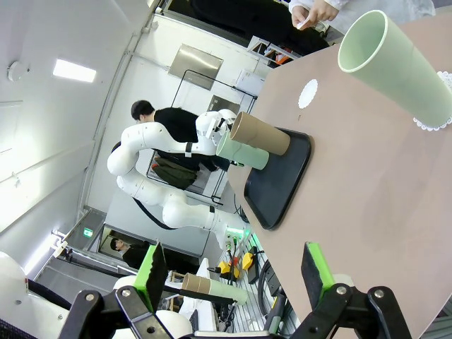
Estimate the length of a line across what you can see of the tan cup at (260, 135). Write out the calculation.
True span: about 6.9 cm
Opposite edges: (256, 147), (265, 123)
Span in pixels = sqrt((265 - 256)^2 + (147 - 123)^2) = 26 px
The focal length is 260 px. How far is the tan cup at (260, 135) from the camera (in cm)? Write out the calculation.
Distance = focal length * true span / span in pixels = 260 * 6.9 / 26 = 69.0 cm
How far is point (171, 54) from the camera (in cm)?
412.6
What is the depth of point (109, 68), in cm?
339.9
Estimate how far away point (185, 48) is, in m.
4.118
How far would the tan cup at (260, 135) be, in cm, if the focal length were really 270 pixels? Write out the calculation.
Distance = focal length * true span / span in pixels = 270 * 6.9 / 26 = 71.7 cm
